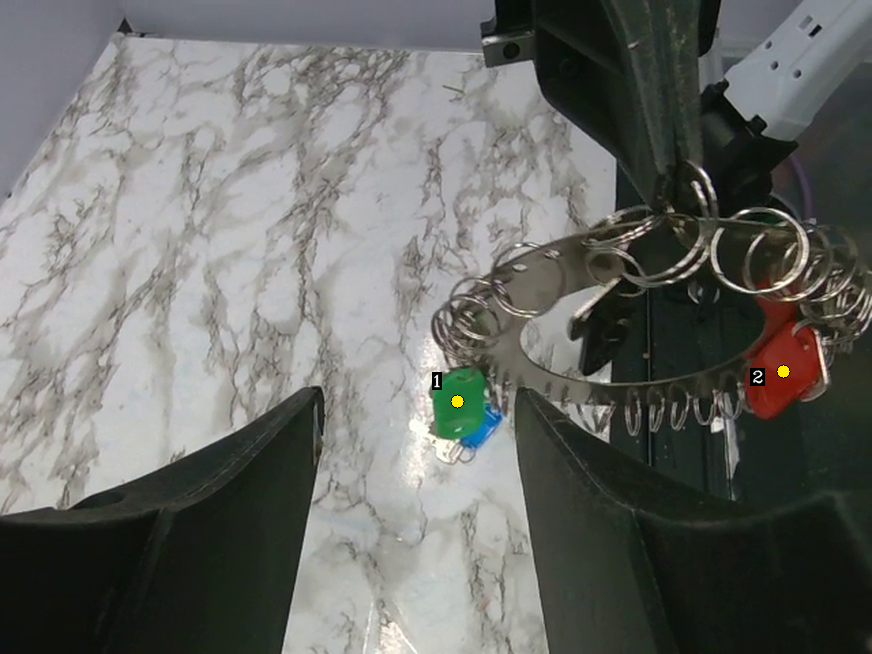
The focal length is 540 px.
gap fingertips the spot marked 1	0.06 m.
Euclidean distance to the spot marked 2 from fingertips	0.13 m.
